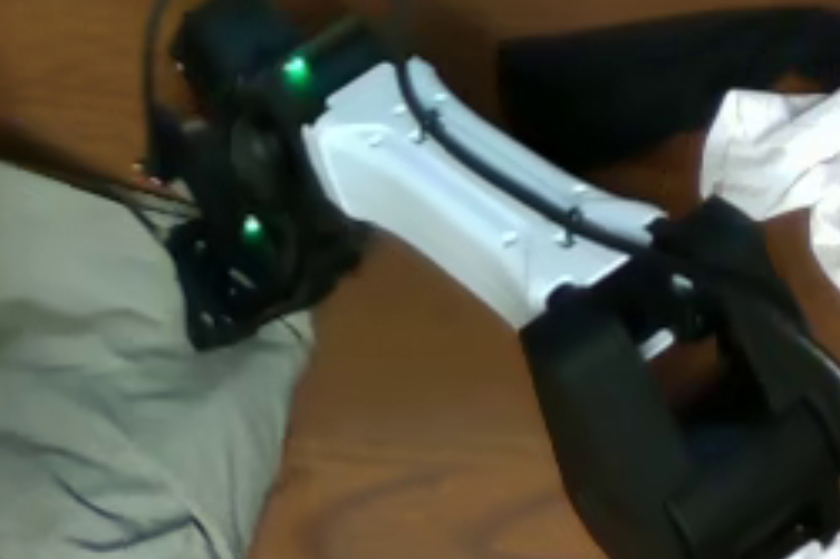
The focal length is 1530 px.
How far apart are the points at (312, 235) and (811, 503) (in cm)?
31.4
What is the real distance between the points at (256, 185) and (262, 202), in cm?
1.4
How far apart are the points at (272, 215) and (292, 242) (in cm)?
1.8
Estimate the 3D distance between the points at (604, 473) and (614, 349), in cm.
4.9
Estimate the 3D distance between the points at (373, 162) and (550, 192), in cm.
8.8
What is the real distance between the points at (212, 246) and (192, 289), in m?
0.054
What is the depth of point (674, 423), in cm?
53.9
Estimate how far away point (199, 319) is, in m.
0.916
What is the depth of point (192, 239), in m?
0.847
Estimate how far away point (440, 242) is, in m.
0.635
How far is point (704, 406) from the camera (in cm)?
56.4
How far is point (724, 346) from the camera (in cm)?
59.5
